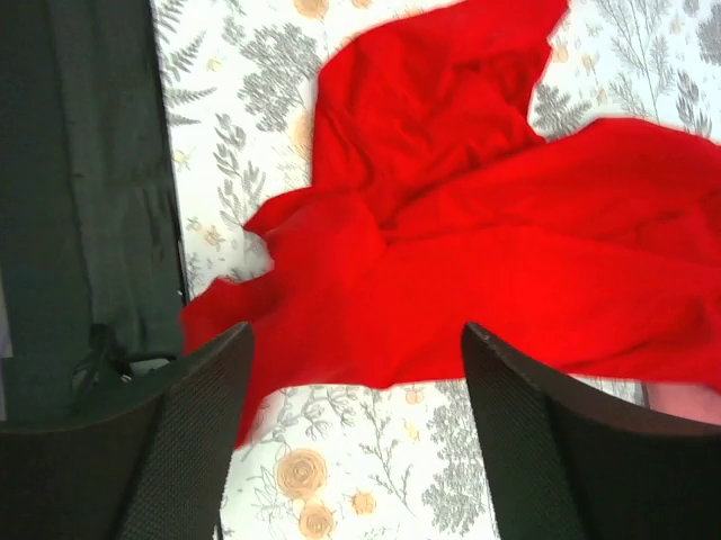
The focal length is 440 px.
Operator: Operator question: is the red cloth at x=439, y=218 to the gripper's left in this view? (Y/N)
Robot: N
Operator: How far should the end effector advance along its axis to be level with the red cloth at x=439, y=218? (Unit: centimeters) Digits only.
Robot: 16.5
